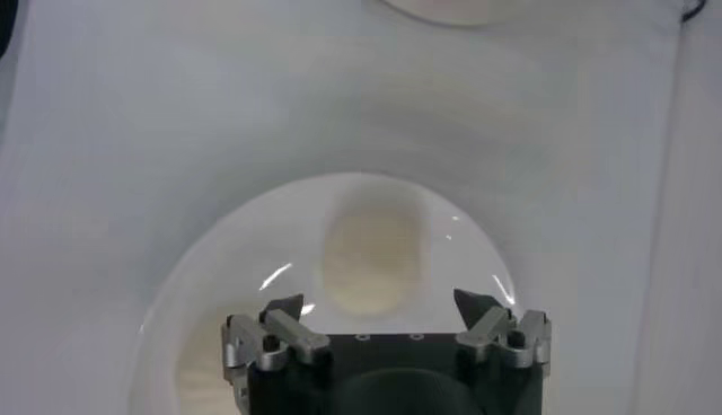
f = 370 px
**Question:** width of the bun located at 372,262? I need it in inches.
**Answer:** 3.3 in

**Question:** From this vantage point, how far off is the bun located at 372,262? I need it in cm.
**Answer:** 30.9 cm

